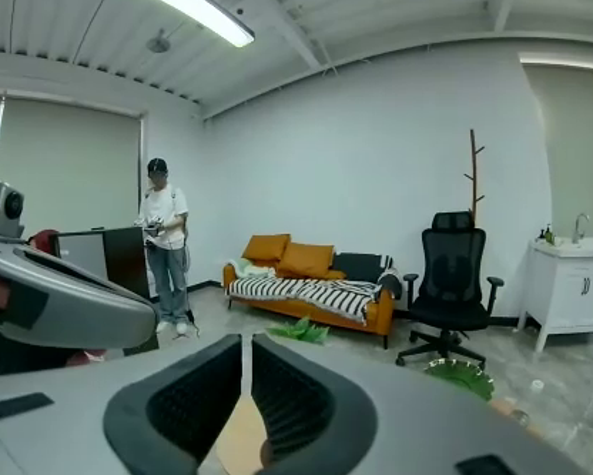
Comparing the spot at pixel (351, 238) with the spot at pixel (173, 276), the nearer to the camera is the spot at pixel (173, 276).
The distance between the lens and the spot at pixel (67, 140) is 1.4 meters.
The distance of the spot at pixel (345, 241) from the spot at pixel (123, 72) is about 3.3 meters.
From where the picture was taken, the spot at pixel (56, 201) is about 1.4 meters away.
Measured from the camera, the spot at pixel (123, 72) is 1.6 meters away.
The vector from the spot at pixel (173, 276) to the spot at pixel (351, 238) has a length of 1.8 meters.
